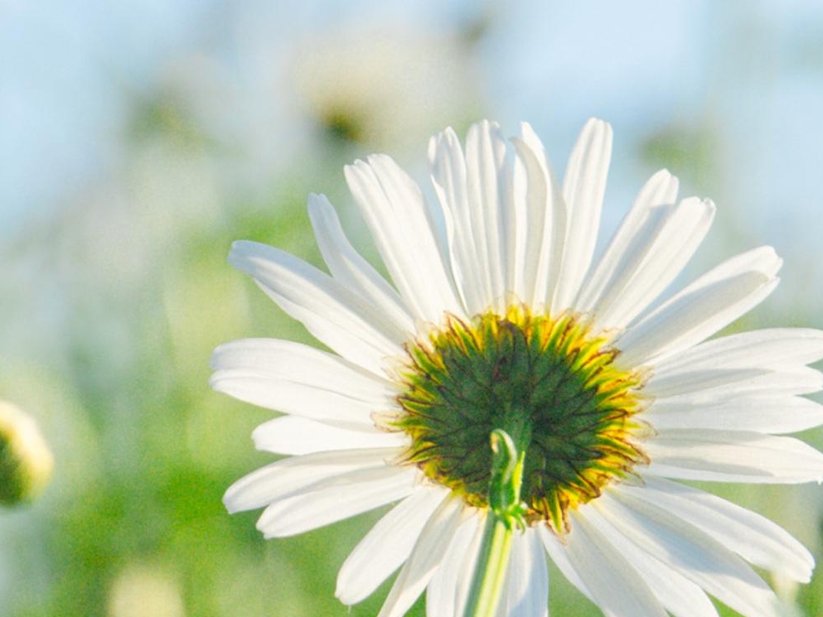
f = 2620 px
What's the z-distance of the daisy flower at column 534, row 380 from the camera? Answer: approximately 8.3 inches
